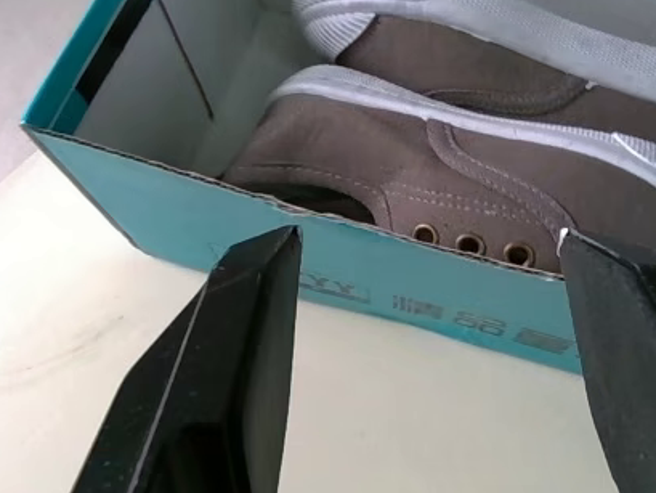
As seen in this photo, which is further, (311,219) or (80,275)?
(80,275)

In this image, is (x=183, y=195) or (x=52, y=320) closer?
(x=183, y=195)

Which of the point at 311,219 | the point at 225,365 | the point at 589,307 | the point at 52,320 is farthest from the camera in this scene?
the point at 52,320

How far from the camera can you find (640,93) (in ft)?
0.627

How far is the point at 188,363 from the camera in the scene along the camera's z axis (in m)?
0.069

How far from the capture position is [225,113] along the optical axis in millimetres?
266

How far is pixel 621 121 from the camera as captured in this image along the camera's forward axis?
190 mm

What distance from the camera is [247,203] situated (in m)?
0.157

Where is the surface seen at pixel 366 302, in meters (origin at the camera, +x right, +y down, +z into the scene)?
(0.013, 0.018, 0.207)

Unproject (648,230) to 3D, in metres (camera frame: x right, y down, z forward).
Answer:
(0.087, -0.004, 0.166)

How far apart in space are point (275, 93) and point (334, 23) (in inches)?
1.22

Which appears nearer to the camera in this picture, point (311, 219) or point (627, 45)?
point (311, 219)

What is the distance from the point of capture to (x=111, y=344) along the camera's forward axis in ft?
0.765

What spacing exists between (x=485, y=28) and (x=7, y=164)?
19.9cm

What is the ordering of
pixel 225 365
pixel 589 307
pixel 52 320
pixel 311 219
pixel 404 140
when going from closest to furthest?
pixel 225 365
pixel 589 307
pixel 311 219
pixel 404 140
pixel 52 320

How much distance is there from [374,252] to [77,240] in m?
0.142

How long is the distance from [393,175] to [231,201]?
5.1 cm

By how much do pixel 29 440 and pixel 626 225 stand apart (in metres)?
0.202

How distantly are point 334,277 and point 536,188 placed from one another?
6.4 centimetres

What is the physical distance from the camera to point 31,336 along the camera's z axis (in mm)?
238

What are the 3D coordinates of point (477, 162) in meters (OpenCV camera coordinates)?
(0.044, -0.024, 0.182)

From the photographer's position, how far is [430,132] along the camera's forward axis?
0.612 ft

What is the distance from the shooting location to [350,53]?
210mm
